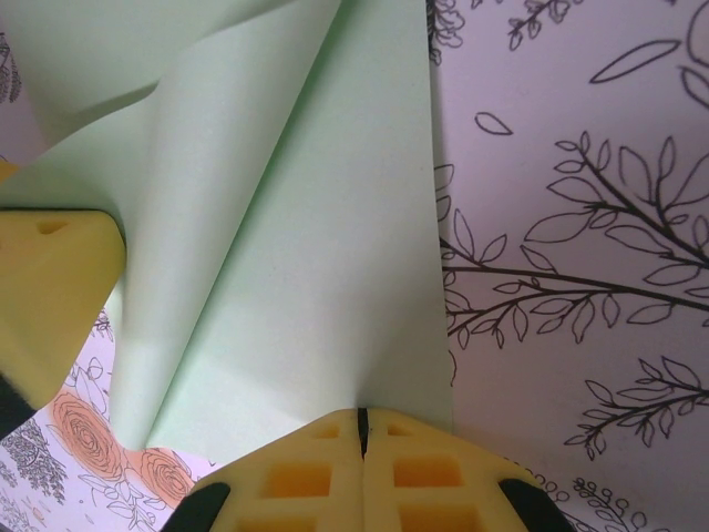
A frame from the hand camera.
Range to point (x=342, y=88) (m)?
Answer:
0.069
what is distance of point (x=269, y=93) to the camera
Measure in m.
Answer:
0.069
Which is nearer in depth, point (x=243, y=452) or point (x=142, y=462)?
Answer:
point (x=243, y=452)
